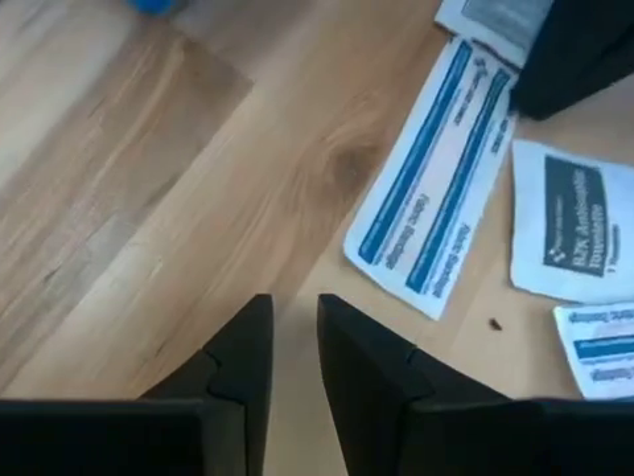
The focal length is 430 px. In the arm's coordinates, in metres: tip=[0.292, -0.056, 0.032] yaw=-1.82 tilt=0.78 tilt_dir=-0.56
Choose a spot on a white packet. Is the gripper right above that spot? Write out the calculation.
White packet: at (591, 202)
Spot straight below the gripper: (297, 316)
Gap right in the image ≈ 0.080 m
Gap up in the image ≈ 0.032 m
Image right, in the arm's axes = (cos(yaw), sin(yaw)) = (cos(-1.82), sin(-1.82)) = (-0.247, -0.969)
Image up, in the arm's axes = (-sin(yaw), cos(yaw)) = (0.969, -0.247)
Move = gap right × image right + gap up × image up = 0.080 × (-0.247, -0.969) + 0.032 × (0.969, -0.247) = (0.011, -0.085) m
Goal = tip + move = (0.292, -0.056) + (0.011, -0.085) = (0.303, -0.141) m
Distance to move = √(0.011² + (-0.085)²) = 0.086 m
Lined up (within 0.02 m)? 0.086 ≥ 0.02, so no
